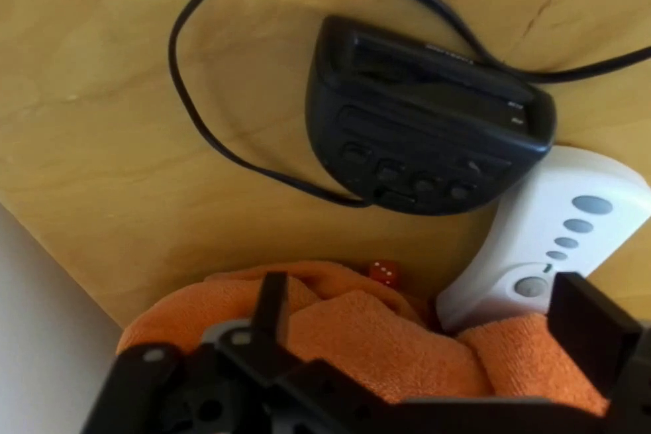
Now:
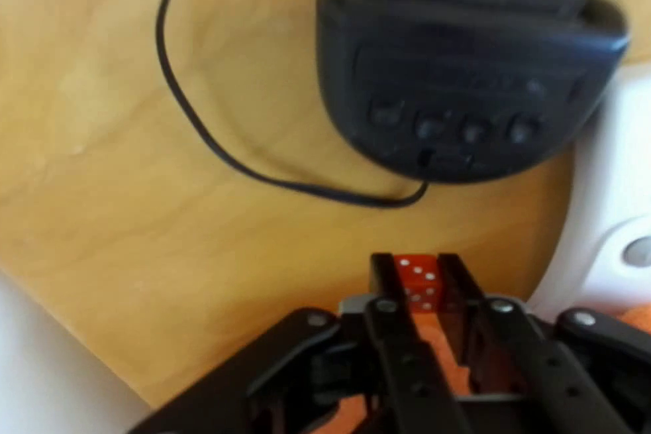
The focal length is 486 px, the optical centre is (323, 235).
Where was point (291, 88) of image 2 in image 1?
[280, 93]
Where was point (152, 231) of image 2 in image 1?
[131, 178]
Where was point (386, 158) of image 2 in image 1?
[348, 185]
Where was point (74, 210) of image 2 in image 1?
[60, 145]
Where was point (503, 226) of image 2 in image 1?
[432, 234]
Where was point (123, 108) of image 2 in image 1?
[122, 73]
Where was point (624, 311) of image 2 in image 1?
[503, 321]
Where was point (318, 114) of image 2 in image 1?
[300, 120]
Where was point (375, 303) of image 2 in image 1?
on the gripper
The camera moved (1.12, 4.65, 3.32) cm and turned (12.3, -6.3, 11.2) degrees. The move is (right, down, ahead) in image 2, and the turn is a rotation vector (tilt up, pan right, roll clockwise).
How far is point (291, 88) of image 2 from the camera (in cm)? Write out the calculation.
Same point in image 1: (280, 93)
Lens distortion: small
With the camera's turn undone = (280, 93) rotated by (-12.3, 6.3, -11.2) degrees = (318, 206)
Shift in y = 206 - 88 = 118 px
Pixels from centre = 206 - 235 = -29 px
Depth = (focal length × move down - pixels from centre × move ahead) / shift = (486 × 4.65 - (-29) × 3.32) / 118 = (2259.9 - (-96.28)) / 118 = 2356.18 / 118 = 20.0 cm
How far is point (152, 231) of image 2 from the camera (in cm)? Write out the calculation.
Same point in image 1: (131, 178)
Lens distortion: small
With the camera's turn undone = (131, 178) rotated by (-12.3, 6.3, -11.2) degrees = (192, 315)
Shift in y = 315 - 231 = 84 px
Pixels from centre = 315 - 235 = 80 px
Depth = (focal length × move down - pixels from centre × move ahead) / shift = (486 × 4.65 - 80 × 3.32) / 84 = (2259.9 - 265.6) / 84 = 1994.3 / 84 = 23.7 cm
